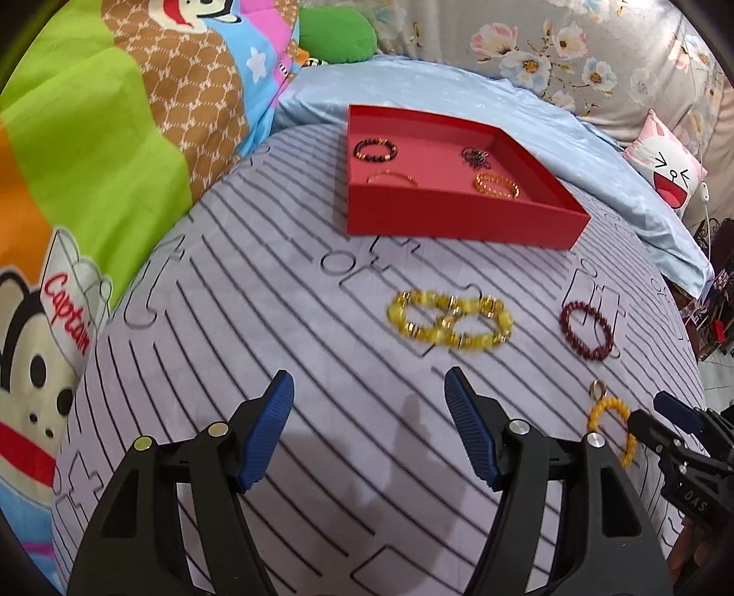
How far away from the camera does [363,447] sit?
0.437 feet

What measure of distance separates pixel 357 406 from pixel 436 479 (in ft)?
0.20

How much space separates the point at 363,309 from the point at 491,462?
0.13 metres

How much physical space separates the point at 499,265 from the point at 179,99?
1.209ft

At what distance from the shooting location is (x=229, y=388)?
0.469 ft

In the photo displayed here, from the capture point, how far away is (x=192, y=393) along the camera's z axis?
0.449 ft

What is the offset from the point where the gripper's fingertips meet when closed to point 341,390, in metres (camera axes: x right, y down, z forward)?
(-0.014, 0.017, 0.021)

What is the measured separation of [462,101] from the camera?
1.578 ft

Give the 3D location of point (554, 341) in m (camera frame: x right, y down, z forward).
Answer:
(0.144, 0.034, 0.181)

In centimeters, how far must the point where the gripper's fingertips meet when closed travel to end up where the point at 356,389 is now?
2.8

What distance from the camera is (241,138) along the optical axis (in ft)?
0.99

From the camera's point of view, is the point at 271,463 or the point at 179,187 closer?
the point at 271,463

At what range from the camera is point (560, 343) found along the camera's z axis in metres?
0.18

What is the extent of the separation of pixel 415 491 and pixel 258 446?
0.09m

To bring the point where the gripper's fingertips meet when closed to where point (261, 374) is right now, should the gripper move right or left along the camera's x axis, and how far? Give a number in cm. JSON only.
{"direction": "left", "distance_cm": 6.1}

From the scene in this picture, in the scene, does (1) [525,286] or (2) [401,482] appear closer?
(2) [401,482]

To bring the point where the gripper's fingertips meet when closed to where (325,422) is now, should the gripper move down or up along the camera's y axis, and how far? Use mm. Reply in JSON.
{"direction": "down", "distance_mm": 32}

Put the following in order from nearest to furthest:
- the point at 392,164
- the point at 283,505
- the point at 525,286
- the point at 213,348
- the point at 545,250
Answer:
1. the point at 283,505
2. the point at 213,348
3. the point at 525,286
4. the point at 545,250
5. the point at 392,164

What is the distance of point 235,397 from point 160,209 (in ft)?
0.63

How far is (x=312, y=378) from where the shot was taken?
153 mm

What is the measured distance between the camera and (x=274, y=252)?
207mm

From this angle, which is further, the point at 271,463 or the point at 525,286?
the point at 525,286

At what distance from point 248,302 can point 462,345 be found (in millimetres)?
143

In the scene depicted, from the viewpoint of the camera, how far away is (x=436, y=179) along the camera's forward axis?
11.78 inches

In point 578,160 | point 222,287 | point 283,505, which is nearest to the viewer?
point 283,505

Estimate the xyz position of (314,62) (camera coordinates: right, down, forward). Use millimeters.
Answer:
(-164, -737, 642)

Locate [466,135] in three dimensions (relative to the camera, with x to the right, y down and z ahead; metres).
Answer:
(0.154, -0.250, 0.365)
